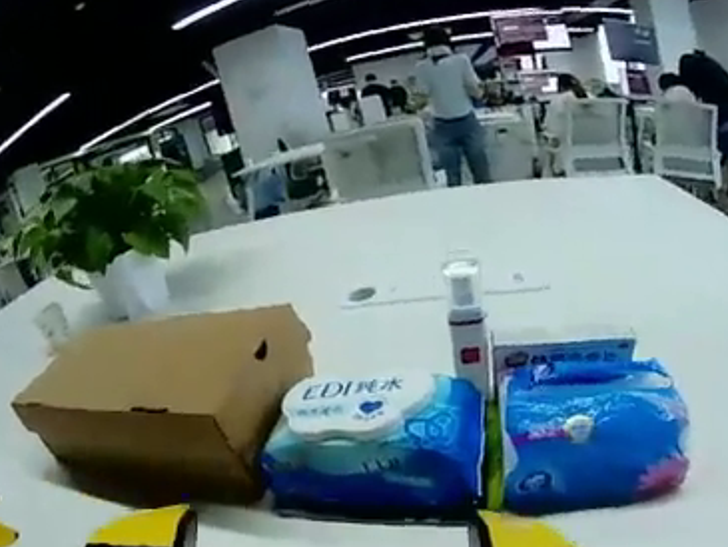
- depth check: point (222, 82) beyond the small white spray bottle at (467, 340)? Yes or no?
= yes
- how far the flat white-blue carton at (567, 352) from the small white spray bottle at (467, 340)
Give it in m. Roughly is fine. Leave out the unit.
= 0.08
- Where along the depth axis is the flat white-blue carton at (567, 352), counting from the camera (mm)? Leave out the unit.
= 284
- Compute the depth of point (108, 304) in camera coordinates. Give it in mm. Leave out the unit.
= 711
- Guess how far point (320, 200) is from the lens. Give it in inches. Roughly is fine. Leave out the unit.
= 171
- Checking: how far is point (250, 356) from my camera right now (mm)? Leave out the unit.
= 301
